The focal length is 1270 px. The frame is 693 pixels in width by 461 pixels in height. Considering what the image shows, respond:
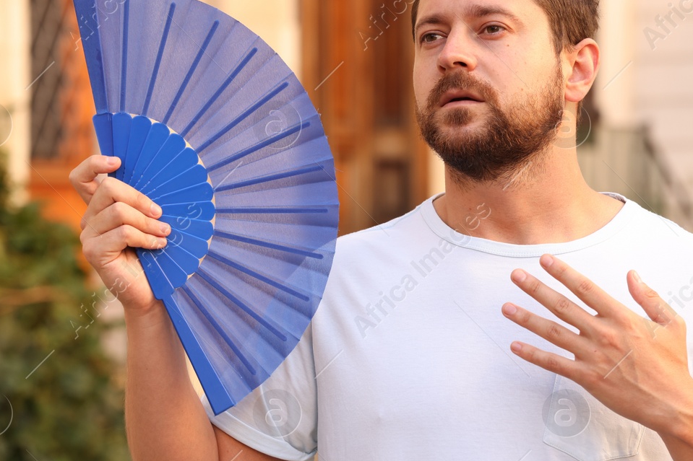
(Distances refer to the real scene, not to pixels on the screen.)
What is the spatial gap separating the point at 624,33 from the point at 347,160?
3532mm

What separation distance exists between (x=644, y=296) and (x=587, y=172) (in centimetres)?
699

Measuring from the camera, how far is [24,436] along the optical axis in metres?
5.04

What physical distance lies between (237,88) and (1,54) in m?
4.54

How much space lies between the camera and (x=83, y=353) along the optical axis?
542 cm

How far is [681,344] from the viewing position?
1.69 metres

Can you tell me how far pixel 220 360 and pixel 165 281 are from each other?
155mm

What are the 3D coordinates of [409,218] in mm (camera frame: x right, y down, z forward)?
(103, -19, 2081)

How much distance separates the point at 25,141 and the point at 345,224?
2.66 meters

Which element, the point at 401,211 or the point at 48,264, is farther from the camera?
the point at 401,211

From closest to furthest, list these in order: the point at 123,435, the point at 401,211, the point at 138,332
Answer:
the point at 138,332, the point at 123,435, the point at 401,211

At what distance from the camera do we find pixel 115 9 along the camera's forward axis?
1852mm

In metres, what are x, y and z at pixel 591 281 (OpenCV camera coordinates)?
(0.33, 0.07, 1.71)

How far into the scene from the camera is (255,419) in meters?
1.95

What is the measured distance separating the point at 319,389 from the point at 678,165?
976cm

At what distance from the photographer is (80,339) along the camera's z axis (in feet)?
17.7

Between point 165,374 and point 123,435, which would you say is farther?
point 123,435

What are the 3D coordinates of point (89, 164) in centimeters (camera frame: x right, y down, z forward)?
(-35, -9, 178)

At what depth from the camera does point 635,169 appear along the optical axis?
30.6 feet

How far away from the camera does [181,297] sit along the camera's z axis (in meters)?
1.81

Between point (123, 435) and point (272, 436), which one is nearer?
point (272, 436)

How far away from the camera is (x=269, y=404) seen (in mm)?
1958

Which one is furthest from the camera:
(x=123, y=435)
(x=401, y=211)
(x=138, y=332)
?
(x=401, y=211)
